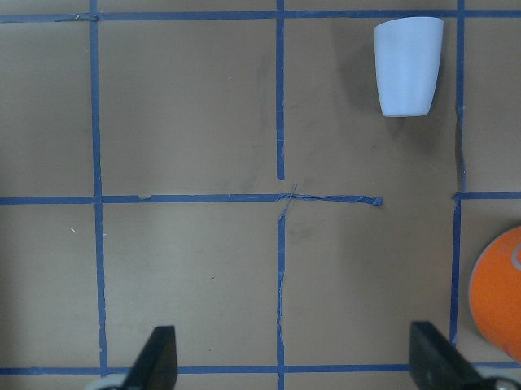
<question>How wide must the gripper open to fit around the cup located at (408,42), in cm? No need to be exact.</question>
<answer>7</answer>
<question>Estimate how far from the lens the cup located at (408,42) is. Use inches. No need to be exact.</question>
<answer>17</answer>
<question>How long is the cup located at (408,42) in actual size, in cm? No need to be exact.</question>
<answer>11</answer>
